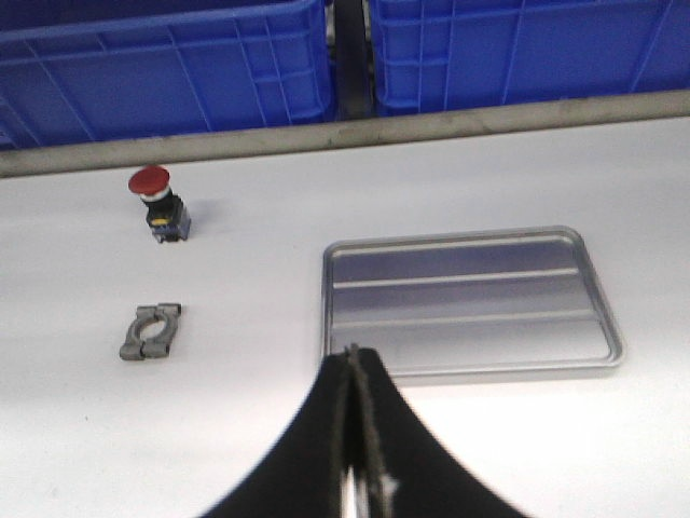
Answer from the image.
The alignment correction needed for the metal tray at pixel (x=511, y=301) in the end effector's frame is 13.8 cm right and 13.0 cm down.
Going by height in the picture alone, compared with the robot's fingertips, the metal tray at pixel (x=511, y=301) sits higher.
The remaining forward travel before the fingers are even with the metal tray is 30.7 cm.
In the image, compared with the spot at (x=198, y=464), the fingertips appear higher.
